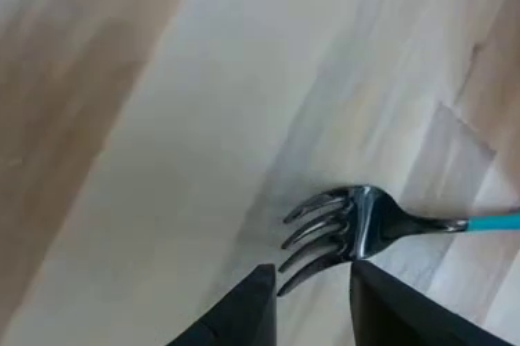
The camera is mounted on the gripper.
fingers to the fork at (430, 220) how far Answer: 7.3 cm
